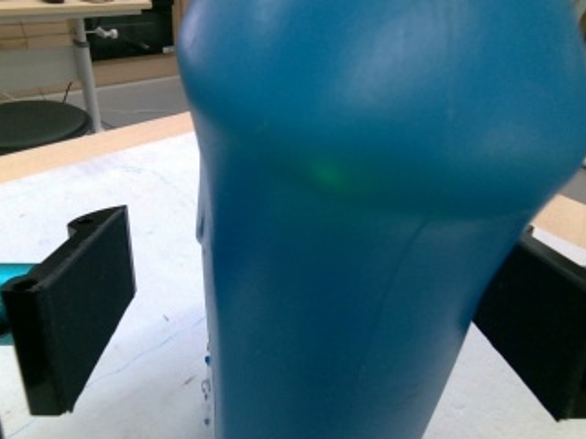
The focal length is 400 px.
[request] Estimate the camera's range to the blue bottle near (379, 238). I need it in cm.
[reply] 3.5 cm
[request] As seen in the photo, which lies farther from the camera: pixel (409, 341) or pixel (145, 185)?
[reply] pixel (145, 185)
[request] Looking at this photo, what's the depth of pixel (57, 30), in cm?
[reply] 165.6 cm
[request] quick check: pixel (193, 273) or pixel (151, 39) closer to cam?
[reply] pixel (193, 273)
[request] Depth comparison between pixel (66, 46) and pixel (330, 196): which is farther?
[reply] pixel (66, 46)
